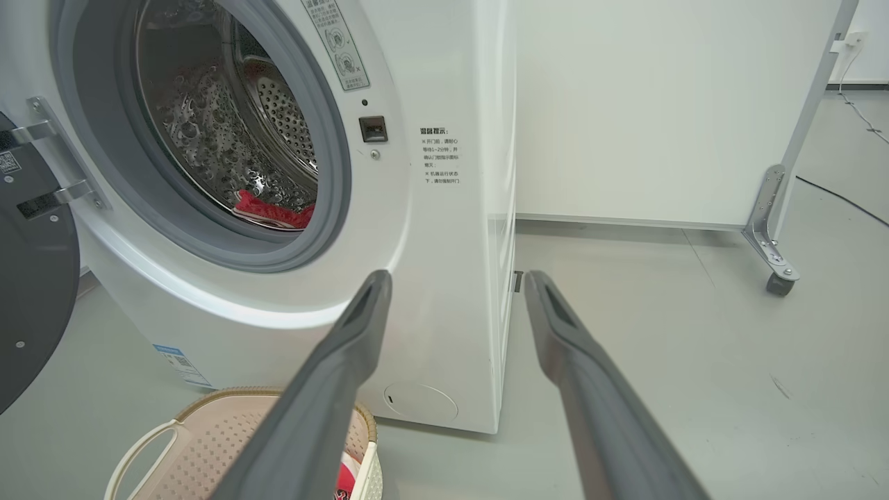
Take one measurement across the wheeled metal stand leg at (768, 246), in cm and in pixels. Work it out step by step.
True size: about 23.3 cm
Endpoints: (761, 187), (775, 293)
Apparent size = sqrt((775 - 761)^2 + (293 - 187)^2) = 107 px
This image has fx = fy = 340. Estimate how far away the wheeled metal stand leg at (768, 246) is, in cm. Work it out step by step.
Depth = focal length * true size / apparent size = 340 * 23.3 / 107 = 74.0 cm
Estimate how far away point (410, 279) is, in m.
0.34
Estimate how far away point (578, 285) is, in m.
0.77
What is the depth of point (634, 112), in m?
0.70
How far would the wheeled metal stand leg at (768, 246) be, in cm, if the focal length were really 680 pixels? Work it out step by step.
Depth = focal length * true size / apparent size = 680 * 23.3 / 107 = 148.1 cm
